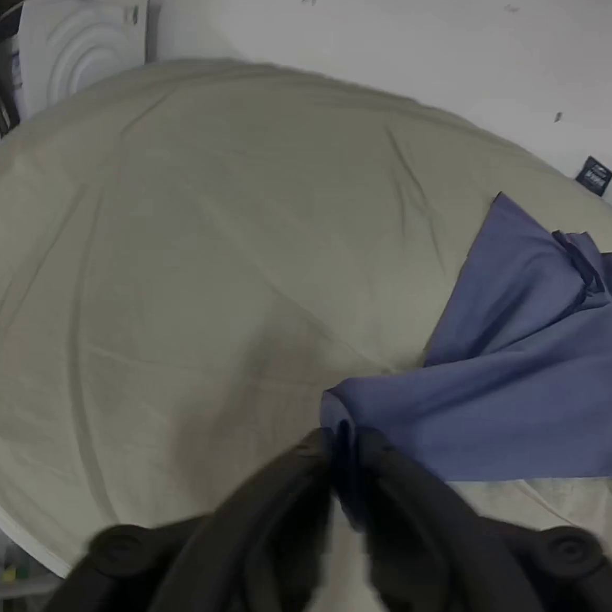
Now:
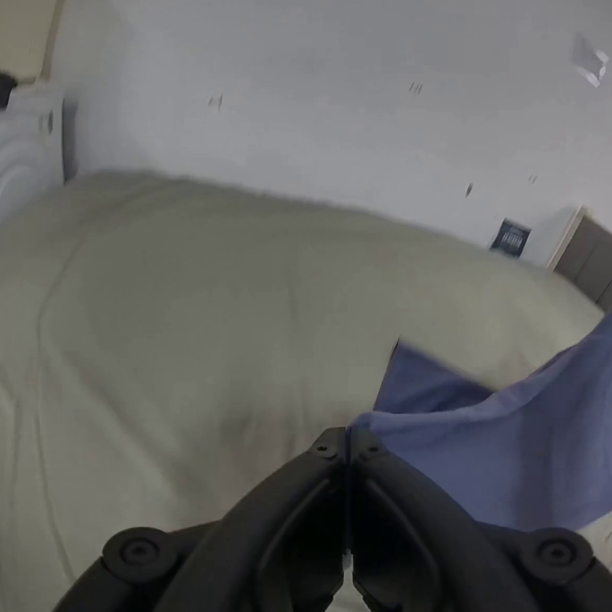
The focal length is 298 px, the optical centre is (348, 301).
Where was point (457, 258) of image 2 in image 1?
[543, 171]
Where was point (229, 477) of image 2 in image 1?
[313, 250]
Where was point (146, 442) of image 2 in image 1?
[221, 211]
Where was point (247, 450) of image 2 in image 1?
[338, 232]
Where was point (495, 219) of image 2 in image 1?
[581, 154]
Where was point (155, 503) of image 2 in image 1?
[214, 263]
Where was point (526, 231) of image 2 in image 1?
[609, 174]
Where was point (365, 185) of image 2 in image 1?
[454, 92]
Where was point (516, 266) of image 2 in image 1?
[597, 199]
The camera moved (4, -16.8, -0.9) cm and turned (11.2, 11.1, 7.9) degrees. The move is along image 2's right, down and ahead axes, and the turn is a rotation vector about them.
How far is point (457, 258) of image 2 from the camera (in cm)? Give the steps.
Match in image 1: (543, 171)
Lens distortion: too large to triangulate
Depth by eye: about 89.0 cm
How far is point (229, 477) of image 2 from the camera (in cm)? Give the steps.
Match in image 1: (313, 250)
Lens distortion: too large to triangulate
Depth by eye: about 25.7 cm
